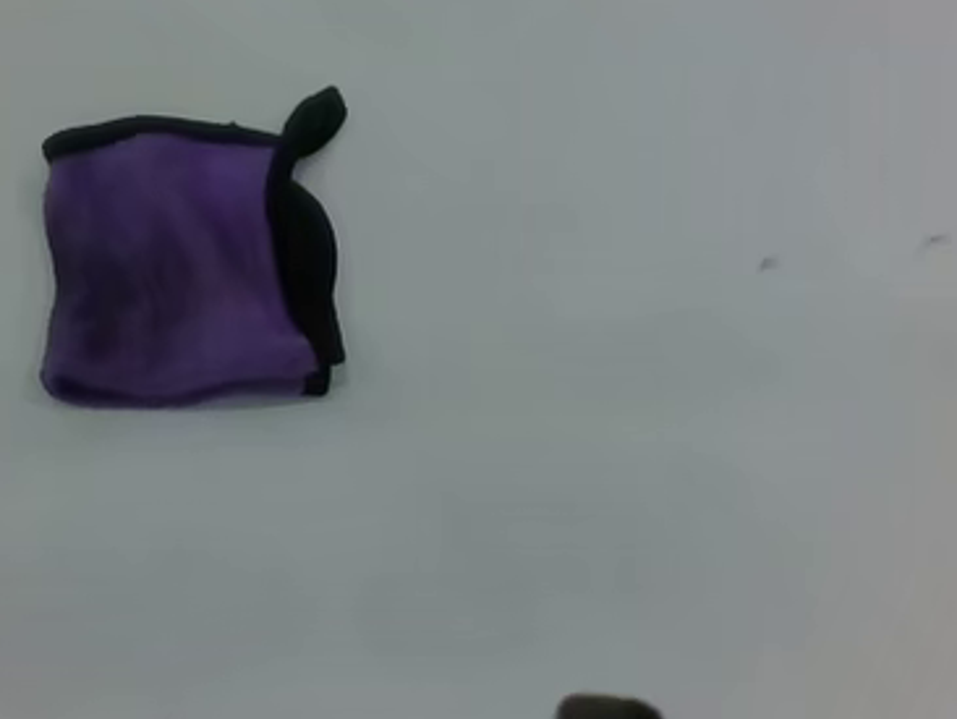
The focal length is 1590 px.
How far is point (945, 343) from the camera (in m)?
0.554
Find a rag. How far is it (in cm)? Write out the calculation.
Location: (176, 262)
Edges: (49, 245), (337, 248)
Span in the image = sqrt((337 - 49)**2 + (248 - 245)**2) = 288 px
True span ~ 10.7 cm
Distance from the camera = focal length * true span / span in the image = 1590 * 10.7 / 288 = 59.1 cm
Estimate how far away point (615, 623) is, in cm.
51.0
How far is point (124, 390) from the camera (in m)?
0.559
